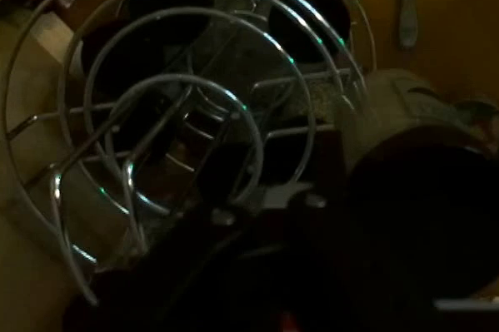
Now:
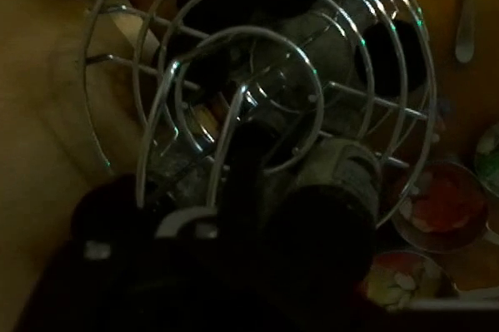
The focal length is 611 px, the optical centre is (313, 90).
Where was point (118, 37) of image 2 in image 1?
[44, 57]
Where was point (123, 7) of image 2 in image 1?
[45, 20]
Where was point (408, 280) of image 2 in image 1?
hidden
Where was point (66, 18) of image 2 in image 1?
out of view
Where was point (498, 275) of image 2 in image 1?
hidden
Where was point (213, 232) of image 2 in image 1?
on the gripper
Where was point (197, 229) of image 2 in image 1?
on the gripper
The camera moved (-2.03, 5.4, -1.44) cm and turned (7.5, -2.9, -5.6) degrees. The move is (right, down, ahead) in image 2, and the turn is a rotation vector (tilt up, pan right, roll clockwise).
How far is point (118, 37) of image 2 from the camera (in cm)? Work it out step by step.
Match in image 1: (44, 57)
Lens distortion: small
Without the rotation = (44, 57) rotated by (-7.5, 2.9, 5.6) degrees = (81, 113)
Disparity in y = 113 − 37 = 76 px
Pixels from centre = 113 − 90 = 23 px
Depth = (focal length × move down − pixels from centre × move ahead) ÷ disparity = (611 × 5.4 − 23 × (-1.44)) ÷ 76 = (3299.4 − (-33.12)) ÷ 76 = 3332.52 ÷ 76 = 43.8 cm
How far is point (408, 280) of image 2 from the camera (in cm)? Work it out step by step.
Match in image 1: hidden, so can't triangulate
Estimated depth ≈ 46.4 cm
